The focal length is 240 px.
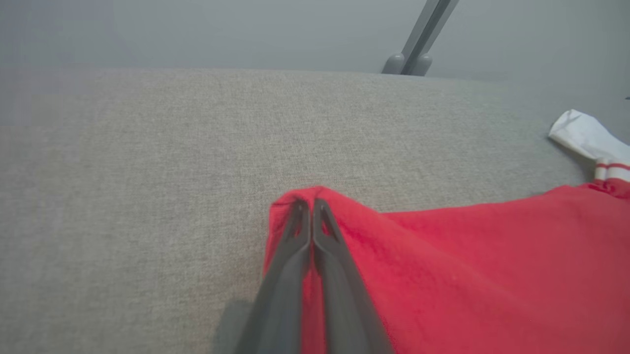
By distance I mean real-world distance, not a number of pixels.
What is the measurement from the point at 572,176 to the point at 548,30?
60.5 cm

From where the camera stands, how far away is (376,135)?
6.83 inches

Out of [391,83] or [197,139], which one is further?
[391,83]

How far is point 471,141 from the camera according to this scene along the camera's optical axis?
0.629ft

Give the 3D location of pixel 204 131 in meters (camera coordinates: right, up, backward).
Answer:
(-0.069, 0.035, -0.148)

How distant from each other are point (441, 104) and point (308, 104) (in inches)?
5.02

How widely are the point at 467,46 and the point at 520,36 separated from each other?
0.14 metres

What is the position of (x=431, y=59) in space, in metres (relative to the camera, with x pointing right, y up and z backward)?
(0.269, 0.299, -0.547)

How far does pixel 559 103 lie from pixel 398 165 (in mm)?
305

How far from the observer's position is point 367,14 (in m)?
0.43

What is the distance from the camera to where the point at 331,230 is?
87 mm

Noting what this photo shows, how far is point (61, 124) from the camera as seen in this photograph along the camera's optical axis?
13.3cm

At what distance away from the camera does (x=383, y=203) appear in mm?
140

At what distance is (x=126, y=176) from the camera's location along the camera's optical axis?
0.399 ft

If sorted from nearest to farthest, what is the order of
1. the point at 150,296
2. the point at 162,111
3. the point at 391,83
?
the point at 150,296 → the point at 162,111 → the point at 391,83

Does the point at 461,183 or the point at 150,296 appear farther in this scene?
the point at 461,183

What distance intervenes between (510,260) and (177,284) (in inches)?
6.65

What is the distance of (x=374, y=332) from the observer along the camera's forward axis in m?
0.05

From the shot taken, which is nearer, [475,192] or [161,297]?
[161,297]

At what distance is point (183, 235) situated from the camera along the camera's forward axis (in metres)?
0.11

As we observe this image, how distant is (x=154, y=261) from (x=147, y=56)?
0.44 m

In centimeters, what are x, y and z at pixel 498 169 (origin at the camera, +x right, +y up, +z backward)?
(13.9, 1.4, -17.8)

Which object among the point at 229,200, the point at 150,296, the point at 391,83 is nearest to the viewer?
the point at 150,296
